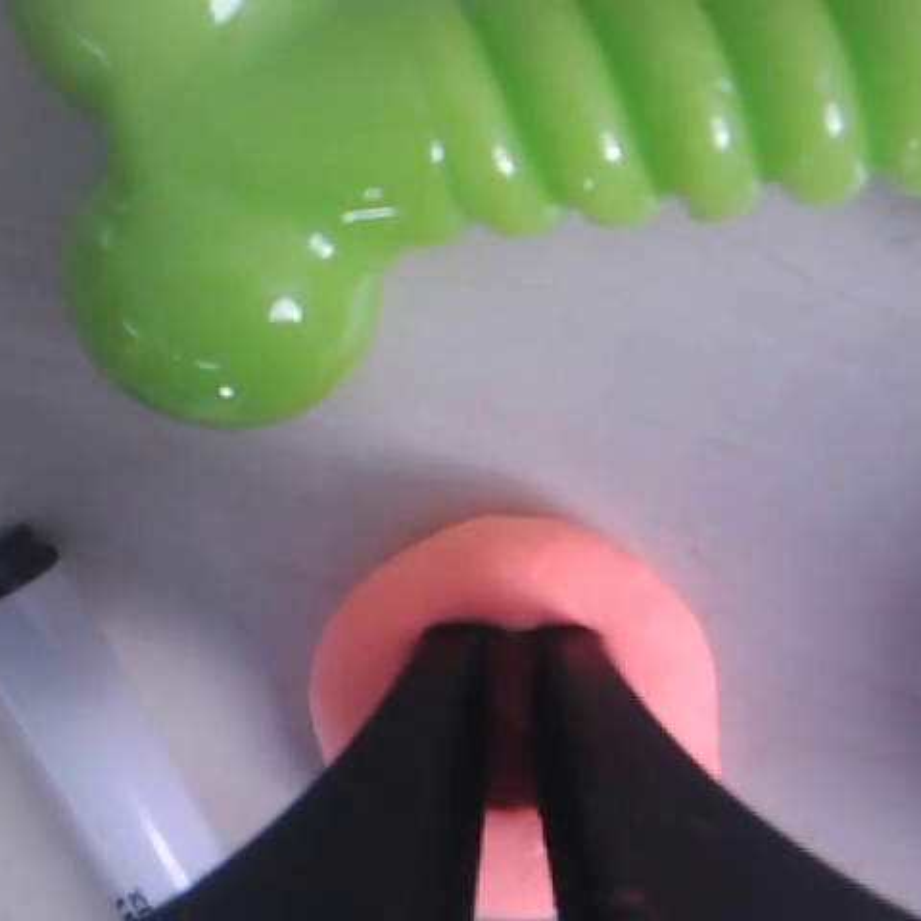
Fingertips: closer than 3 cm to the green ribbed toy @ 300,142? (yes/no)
No
